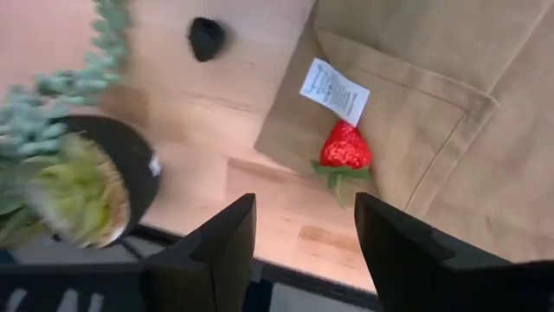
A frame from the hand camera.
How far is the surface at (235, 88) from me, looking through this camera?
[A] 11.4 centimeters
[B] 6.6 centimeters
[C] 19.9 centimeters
[C]
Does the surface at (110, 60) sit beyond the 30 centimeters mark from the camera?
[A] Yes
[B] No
[B]
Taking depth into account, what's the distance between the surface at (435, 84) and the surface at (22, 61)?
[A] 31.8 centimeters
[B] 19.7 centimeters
[A]
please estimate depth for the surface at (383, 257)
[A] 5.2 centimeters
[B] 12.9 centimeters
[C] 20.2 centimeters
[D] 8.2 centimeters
[D]
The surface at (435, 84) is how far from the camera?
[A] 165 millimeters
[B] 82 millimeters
[A]
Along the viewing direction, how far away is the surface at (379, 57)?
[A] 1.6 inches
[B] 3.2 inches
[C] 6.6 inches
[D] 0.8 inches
[C]
